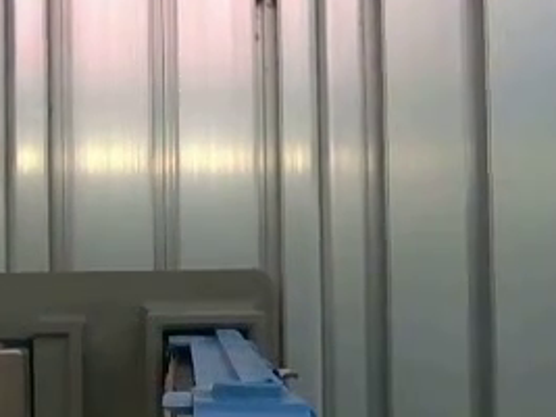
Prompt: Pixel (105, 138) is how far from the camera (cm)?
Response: Around 31.2 centimeters.

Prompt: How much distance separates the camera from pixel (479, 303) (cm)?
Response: Maybe 32.9 centimeters.

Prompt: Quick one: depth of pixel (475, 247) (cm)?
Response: 33.0 centimeters, roughly.

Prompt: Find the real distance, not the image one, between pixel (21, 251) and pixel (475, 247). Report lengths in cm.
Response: Roughly 17.4 centimeters.

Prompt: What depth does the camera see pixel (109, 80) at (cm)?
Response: Depth: 31.5 centimeters.

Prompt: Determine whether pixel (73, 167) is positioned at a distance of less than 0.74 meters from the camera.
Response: Yes

